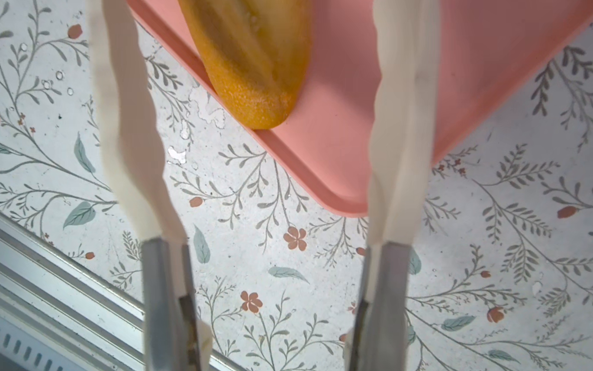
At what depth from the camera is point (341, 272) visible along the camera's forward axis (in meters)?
0.219

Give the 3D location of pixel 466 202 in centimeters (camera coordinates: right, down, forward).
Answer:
(11.2, 1.1, 20.4)

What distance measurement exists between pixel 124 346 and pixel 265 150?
215 millimetres

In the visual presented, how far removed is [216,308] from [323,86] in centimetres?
17.9

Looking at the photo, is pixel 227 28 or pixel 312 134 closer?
pixel 227 28

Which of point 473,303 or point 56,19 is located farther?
point 473,303

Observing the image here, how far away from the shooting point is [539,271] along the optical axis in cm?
21.4

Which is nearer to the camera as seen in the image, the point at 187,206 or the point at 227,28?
the point at 227,28

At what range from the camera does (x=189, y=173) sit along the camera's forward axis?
0.673 ft

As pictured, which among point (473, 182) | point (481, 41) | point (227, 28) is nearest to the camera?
point (227, 28)

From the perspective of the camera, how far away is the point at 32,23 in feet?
0.605

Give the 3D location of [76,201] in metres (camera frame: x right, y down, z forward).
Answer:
(-0.173, 0.012, 0.213)

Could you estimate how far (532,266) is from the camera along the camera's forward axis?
213 millimetres

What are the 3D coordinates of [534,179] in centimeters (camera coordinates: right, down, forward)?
(15.1, -0.3, 19.9)

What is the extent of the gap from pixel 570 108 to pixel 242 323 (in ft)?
0.851

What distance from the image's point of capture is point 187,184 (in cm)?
20.7

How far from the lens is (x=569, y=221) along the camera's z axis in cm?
20.5

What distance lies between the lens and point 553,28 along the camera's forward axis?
0.577 feet

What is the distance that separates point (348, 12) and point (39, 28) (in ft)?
0.673

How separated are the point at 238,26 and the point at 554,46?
0.553 feet

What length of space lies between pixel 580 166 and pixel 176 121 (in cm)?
26.2

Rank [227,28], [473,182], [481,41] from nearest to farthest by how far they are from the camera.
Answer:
[227,28], [481,41], [473,182]

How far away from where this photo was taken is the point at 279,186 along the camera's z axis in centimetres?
20.5
